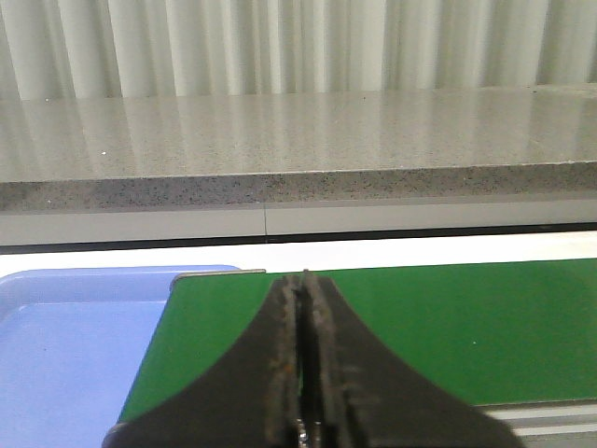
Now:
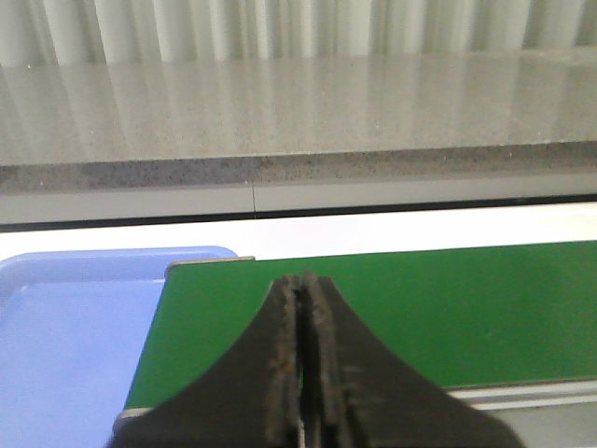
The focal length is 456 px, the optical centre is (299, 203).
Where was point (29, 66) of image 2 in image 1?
[47, 99]
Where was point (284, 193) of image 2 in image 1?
[296, 215]
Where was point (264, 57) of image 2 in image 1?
[277, 92]
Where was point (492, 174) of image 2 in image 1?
[514, 196]
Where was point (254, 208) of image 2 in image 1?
[265, 232]
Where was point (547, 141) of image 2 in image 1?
[571, 161]
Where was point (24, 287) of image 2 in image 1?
[22, 307]
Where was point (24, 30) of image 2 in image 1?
[44, 65]
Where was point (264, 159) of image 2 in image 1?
[277, 177]
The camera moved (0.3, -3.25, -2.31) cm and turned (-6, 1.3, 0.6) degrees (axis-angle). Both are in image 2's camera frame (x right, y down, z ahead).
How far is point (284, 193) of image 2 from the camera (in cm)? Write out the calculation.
In image 1: (296, 215)
Lens distortion: small
Without the rotation = (296, 215) rotated by (6, -1.3, -0.6) degrees = (285, 167)
Disparity in y = 167 - 193 = -26 px
Pixels from centre = 167 - 203 = -36 px
Depth = (focal length * move down - pixels from centre * move ahead) / disparity = (456 * (-3.25) - (-36) * (-2.31)) / (-26) = (-1482 - 83.16) / (-26) = -1565.16 / (-26) = 60.2 cm
